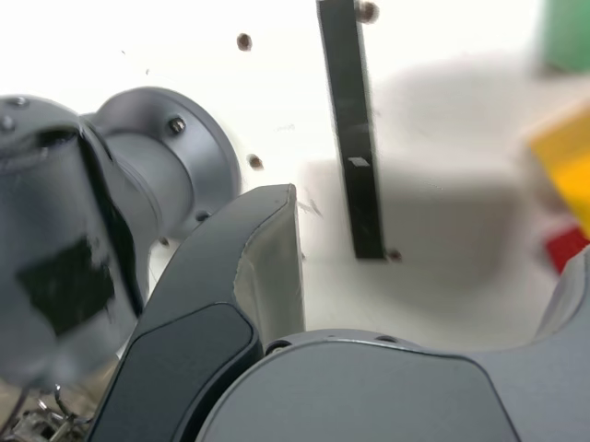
I need to know: is point x=194, y=301 over 15 cm from the camera?
(A) Yes (B) No
B

What's the range from the camera to the green cube at x=567, y=32?
(A) 6.9 cm (B) 14.6 cm
B

Between point x=199, y=212 and point x=544, y=192, what's closest to the camera?
(A) point x=544, y=192 (B) point x=199, y=212
A

How much distance separates the camera from the black strip at x=355, y=138?
(A) 19.5 cm (B) 10.3 cm
A

I need to know: is point x=524, y=243 nearer the camera than point x=64, y=360 is?
(A) No (B) Yes
A

